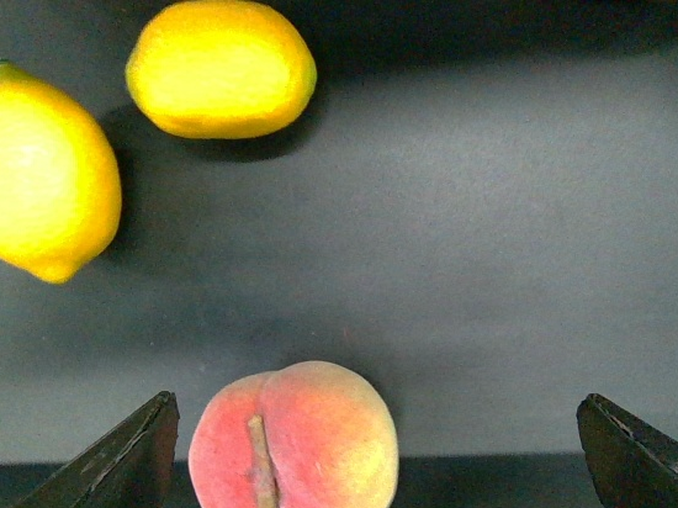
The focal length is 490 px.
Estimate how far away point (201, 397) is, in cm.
24.7
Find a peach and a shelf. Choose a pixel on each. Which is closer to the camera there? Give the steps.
Peach: at (292, 459), depth ≈ 17.1 cm
Shelf: at (518, 247), depth ≈ 22.4 cm
Depths: 17.1 < 22.4
Closer: peach
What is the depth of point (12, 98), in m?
0.194
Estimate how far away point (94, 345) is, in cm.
25.9
